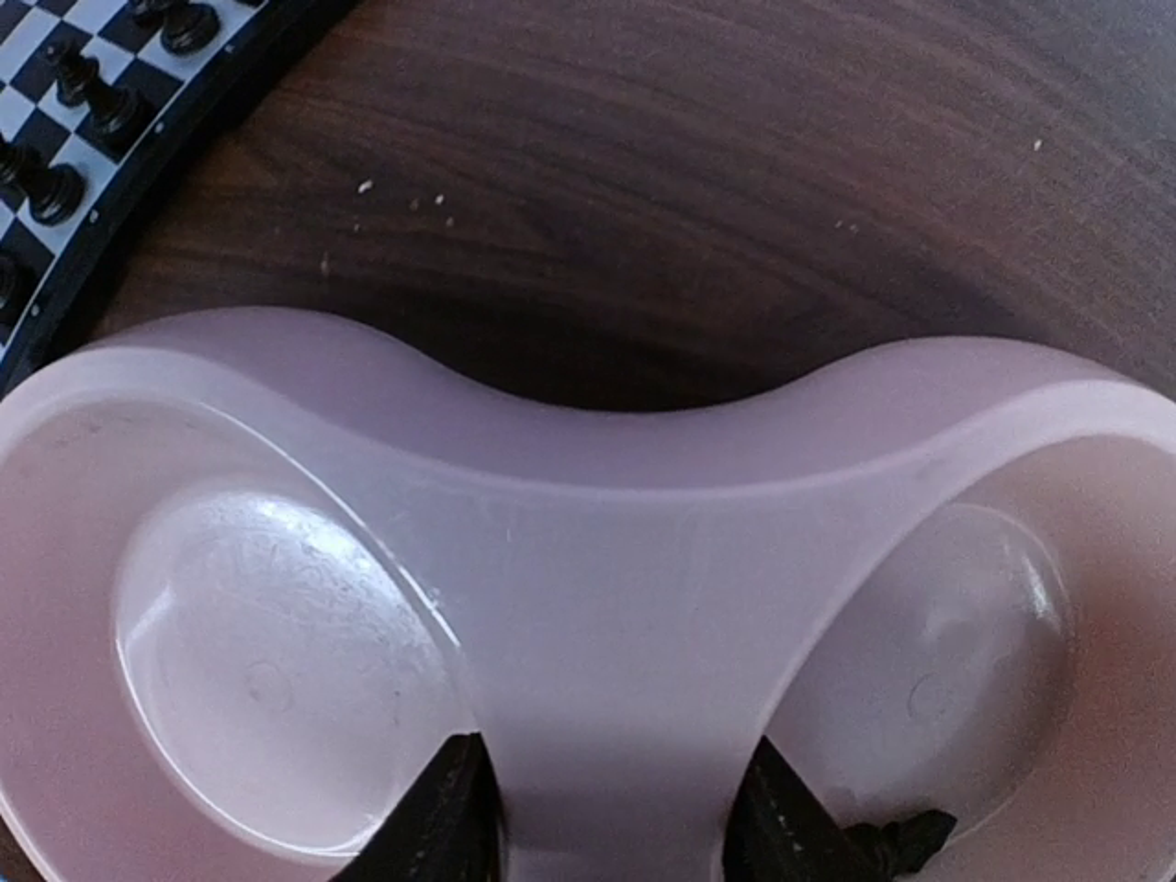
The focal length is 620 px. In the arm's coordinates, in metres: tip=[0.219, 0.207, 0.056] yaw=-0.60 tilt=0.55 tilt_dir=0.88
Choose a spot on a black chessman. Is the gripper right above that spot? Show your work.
Black chessman: pixel (120, 111)
Spot straight below the gripper: (607, 770)
Error right in the picture ≈ -0.133 m
Error up in the picture ≈ 0.152 m
Picture right, in the arm's axes = (cos(yaw), sin(yaw)) = (cos(-0.60), sin(-0.60)) = (0.825, -0.565)
Picture up, in the arm's axes = (-sin(yaw), cos(yaw)) = (0.565, 0.825)
Move = error right · picture right + error up · picture up = -0.133 · (0.825, -0.565) + 0.152 · (0.565, 0.825) = (-0.024, 0.201) m
New position = tip + move = (0.219, 0.207) + (-0.024, 0.201) = (0.195, 0.408) m
Length of the move = √((-0.024)² + 0.201²) = 0.202 m
Lined up (within 0.02 m)? 0.202 ≥ 0.02, so no
